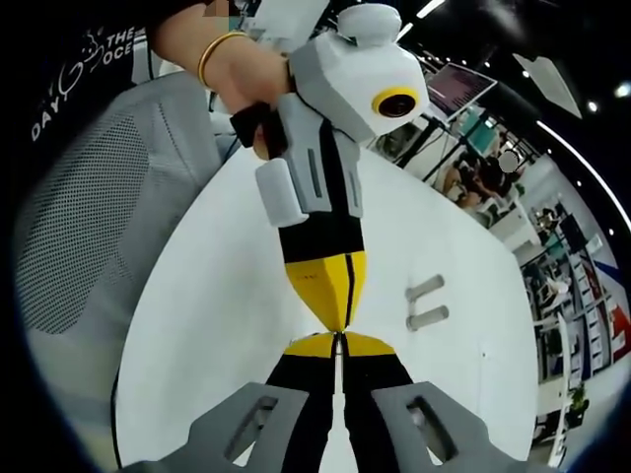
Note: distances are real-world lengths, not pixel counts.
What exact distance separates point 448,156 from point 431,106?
1206 millimetres

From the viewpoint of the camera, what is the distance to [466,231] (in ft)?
1.780

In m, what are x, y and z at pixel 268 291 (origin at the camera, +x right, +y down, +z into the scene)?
(-0.067, 0.056, 0.223)

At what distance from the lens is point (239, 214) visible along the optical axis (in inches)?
10.18

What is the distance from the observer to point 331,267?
0.097m

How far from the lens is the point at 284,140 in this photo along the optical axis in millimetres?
87

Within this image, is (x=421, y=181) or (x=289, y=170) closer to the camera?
(x=289, y=170)

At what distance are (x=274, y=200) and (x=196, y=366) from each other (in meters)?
0.184

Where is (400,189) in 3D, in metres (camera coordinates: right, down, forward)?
(0.173, -0.123, 0.472)

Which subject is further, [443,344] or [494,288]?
[494,288]

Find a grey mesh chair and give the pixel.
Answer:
(88, 217)

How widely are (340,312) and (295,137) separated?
8.8 cm

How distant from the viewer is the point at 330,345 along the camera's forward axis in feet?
0.309

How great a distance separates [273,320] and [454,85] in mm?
828

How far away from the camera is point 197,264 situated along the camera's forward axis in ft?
0.659

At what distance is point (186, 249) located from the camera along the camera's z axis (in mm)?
203

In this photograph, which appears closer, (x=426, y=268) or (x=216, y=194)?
(x=216, y=194)

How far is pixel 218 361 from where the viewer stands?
15.9cm
